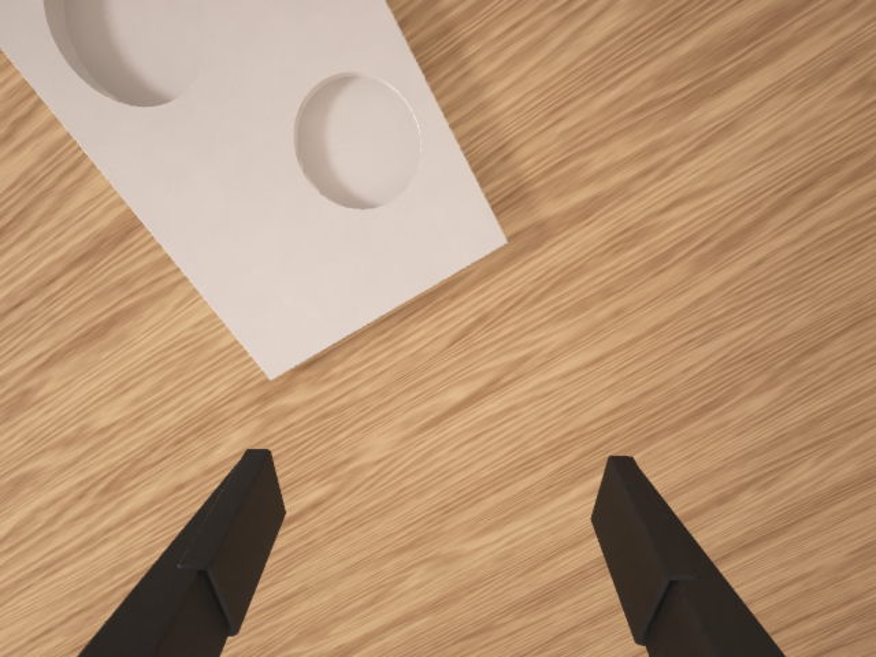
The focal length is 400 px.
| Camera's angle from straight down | 19 deg |
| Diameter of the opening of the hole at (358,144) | 5.0 centimetres |
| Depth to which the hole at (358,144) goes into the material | 0.6 centimetres |
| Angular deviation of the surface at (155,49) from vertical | 90 deg |
